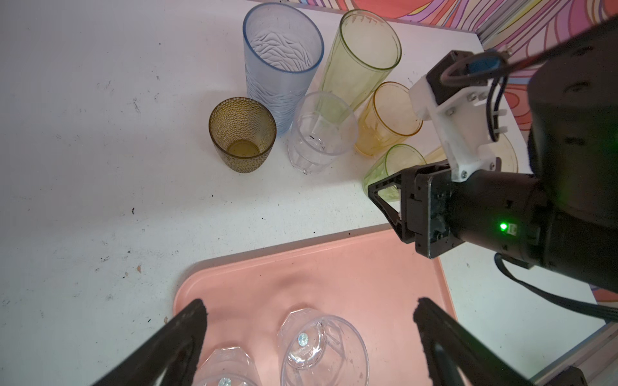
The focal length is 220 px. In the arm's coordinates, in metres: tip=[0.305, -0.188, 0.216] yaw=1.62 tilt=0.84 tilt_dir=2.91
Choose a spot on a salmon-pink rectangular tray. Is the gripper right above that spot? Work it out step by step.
Salmon-pink rectangular tray: pixel (363, 278)
Where the gripper would land: (260, 286)
Error right in the image: about 0.148 m
Error up in the image: about 0.007 m
Image right, in the arm's axes = (cos(yaw), sin(yaw)) = (cos(1.62), sin(1.62)) = (-0.049, 0.999)
Image up, in the arm's axes = (-sin(yaw), cos(yaw)) = (-0.999, -0.049)
Move = error right * image right + error up * image up = 0.148 * (-0.049, 0.999) + 0.007 * (-0.999, -0.049) = (-0.014, 0.148) m
Target = tip + move = (0.305, -0.188) + (-0.014, 0.148) = (0.291, -0.040) m
Distance to move = sqrt((-0.014)^2 + 0.148^2) = 0.149 m
Lined up (within 0.02 m)? 0.149 >= 0.02, so no
